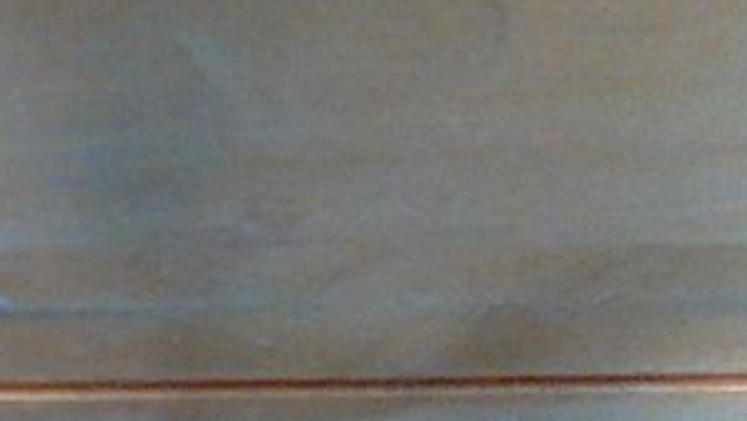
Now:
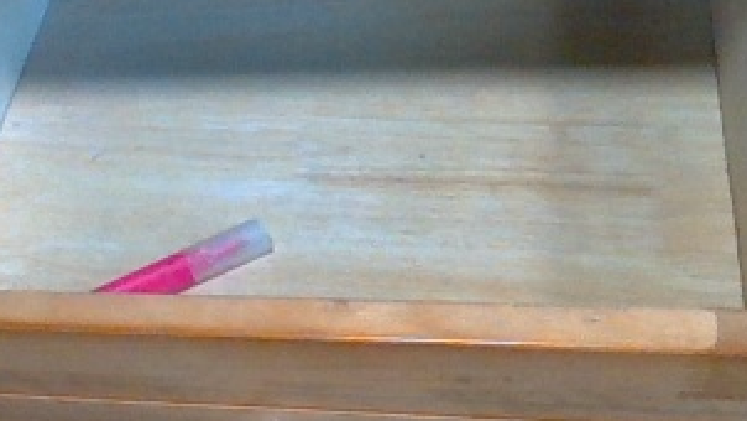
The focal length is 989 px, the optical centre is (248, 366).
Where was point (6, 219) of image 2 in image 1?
out of view
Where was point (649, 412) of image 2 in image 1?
out of view
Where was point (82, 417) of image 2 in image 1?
out of view
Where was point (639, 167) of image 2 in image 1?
out of view
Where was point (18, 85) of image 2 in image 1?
out of view
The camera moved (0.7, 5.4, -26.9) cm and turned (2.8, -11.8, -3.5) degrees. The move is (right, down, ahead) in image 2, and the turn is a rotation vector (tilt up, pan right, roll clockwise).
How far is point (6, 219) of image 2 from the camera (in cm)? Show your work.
Same point in image 1: out of view, so can't triangulate
Depth ≈ 45.0 cm
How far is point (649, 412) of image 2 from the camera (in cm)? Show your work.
Same point in image 1: out of view, so can't triangulate
Depth ≈ 27.0 cm
